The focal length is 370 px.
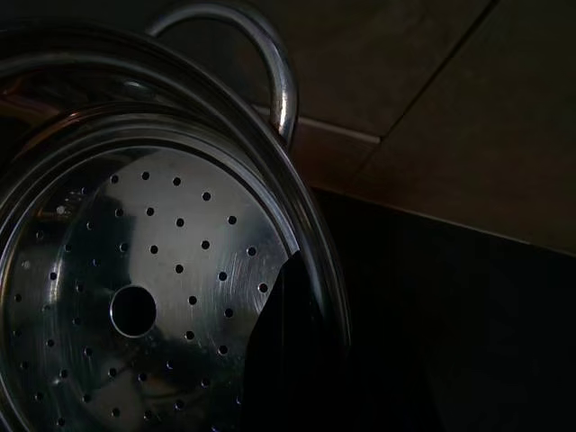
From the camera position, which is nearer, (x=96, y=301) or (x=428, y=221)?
(x=96, y=301)

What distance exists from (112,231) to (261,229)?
78 mm

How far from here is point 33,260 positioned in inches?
7.00

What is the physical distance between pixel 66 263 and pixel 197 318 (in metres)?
0.076

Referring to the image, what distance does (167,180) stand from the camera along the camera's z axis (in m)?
0.166

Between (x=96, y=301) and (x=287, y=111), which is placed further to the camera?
(x=96, y=301)

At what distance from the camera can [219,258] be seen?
15.6 centimetres

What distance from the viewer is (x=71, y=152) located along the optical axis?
6.52 inches

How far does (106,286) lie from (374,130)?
24.7 centimetres

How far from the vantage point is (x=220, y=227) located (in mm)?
156

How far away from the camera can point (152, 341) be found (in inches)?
6.53

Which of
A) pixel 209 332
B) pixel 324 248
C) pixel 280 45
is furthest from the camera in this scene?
pixel 209 332

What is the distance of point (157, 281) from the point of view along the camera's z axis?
0.165 metres

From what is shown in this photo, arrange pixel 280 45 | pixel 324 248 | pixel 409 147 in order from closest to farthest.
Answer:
1. pixel 324 248
2. pixel 280 45
3. pixel 409 147

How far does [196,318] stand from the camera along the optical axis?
0.521 ft

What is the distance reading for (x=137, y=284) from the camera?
0.553ft

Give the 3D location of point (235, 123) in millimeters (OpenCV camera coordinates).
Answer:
(-13, -21, 90)

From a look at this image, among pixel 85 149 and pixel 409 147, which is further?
pixel 409 147

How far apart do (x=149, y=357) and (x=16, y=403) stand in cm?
7.0

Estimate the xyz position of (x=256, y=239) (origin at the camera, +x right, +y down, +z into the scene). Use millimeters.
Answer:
(-13, 13, 150)

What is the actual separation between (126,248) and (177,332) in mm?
47

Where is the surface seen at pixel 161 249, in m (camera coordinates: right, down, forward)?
(-0.058, 0.018, 0.166)

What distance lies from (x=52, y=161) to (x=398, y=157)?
11.78 inches
